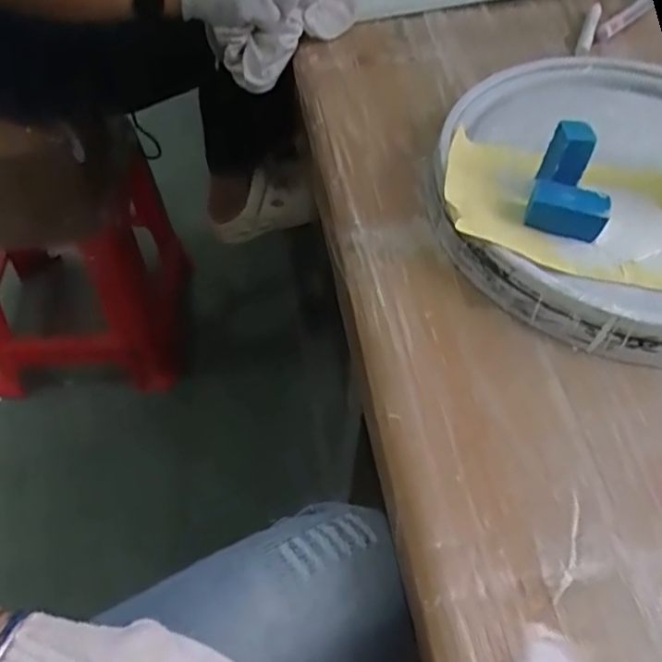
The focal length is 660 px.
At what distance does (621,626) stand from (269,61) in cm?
53.5

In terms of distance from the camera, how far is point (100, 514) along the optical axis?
1312mm

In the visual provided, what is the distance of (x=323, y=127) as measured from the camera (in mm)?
553

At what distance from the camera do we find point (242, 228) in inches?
48.65

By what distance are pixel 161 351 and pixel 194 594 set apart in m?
1.386

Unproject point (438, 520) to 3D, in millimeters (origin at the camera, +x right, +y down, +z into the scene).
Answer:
(59, 103, 360)

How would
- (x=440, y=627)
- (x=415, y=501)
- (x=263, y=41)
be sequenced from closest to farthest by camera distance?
(x=440, y=627) → (x=415, y=501) → (x=263, y=41)

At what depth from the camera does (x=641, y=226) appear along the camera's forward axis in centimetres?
46.5

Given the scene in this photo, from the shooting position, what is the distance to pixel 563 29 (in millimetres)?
666

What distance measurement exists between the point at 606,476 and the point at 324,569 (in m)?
0.174

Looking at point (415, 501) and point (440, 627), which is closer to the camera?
point (440, 627)

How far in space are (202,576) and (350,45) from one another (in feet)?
1.588

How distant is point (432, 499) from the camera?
369mm

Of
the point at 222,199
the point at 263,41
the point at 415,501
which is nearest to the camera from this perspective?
the point at 415,501

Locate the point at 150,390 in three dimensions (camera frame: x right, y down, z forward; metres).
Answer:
(-0.353, 0.116, 1.286)

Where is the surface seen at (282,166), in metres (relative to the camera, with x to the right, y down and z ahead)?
(-0.086, -0.291, 1.167)

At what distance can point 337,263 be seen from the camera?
497 mm

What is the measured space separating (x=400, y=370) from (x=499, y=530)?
110 mm

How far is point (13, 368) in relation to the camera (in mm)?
1290

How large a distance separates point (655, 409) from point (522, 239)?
138mm

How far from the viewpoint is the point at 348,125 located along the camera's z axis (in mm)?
558

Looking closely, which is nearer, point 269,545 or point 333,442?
point 269,545

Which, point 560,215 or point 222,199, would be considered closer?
point 560,215
